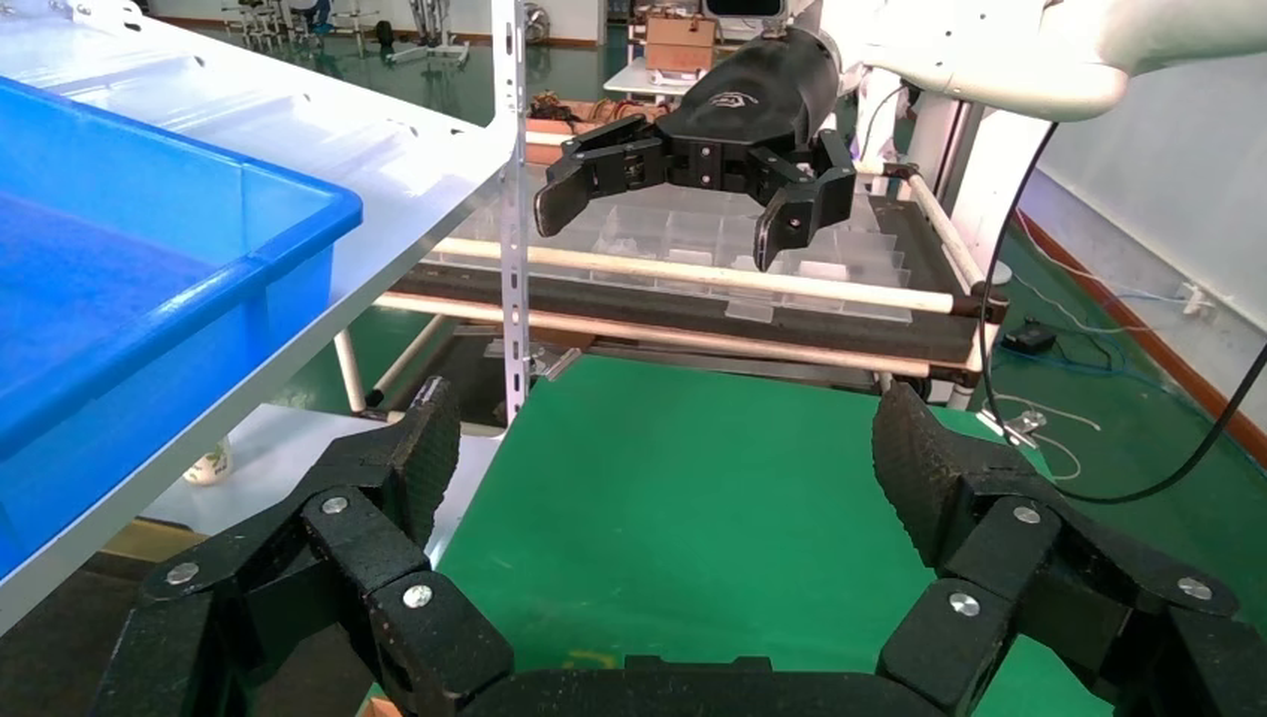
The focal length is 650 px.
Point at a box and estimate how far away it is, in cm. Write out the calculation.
Position in the image: (679, 36)
Edge pixels: (647, 45), (713, 45)
Apparent size = 713 − 647 = 66 px
True size ≈ 32.5 cm
Distance = focal length × true size / apparent size = 650 × 32.5 / 66 = 320.1 cm
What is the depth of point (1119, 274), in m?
2.48
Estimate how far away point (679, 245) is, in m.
1.09
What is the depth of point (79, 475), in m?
0.24
